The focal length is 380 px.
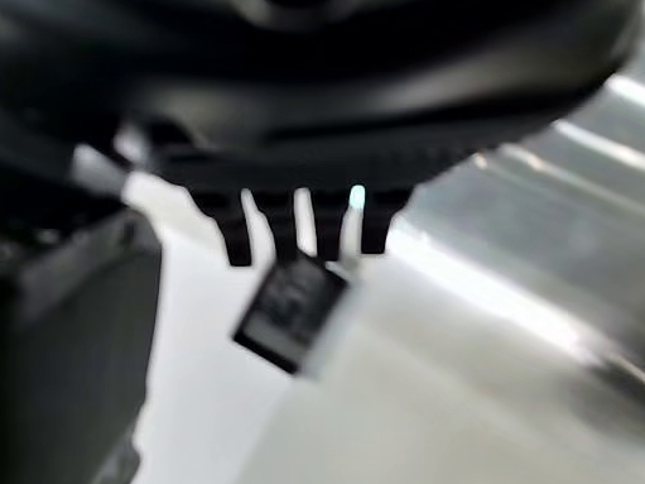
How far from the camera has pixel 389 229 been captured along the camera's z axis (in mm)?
144

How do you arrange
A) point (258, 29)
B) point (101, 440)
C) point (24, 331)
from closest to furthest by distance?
point (258, 29), point (24, 331), point (101, 440)

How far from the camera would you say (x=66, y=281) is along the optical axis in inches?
2.75

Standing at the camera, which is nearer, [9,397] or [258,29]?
[258,29]

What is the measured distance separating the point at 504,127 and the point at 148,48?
52 millimetres

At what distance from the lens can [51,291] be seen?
6.8 centimetres

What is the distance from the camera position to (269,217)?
124 mm

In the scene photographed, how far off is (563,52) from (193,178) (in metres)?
0.06

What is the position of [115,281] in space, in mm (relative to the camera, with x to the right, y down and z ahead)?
(-43, 8, 80)

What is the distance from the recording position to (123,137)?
62mm

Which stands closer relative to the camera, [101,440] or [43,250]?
[43,250]

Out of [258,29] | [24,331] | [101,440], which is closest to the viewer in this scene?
[258,29]

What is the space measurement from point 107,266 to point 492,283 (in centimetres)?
25.8

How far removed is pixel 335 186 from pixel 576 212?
211 millimetres

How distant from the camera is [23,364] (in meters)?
0.07

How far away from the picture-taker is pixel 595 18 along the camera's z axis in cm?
4.7

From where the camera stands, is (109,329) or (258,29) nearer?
(258,29)

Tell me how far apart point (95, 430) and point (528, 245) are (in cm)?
25.5

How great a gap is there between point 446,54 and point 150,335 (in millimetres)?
88

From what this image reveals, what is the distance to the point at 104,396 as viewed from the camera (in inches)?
3.42

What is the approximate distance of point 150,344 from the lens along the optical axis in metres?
0.10

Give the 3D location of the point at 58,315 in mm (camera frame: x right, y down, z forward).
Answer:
(-49, 14, 70)

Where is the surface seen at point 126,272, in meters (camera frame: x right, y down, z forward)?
(-0.042, 0.007, 0.081)
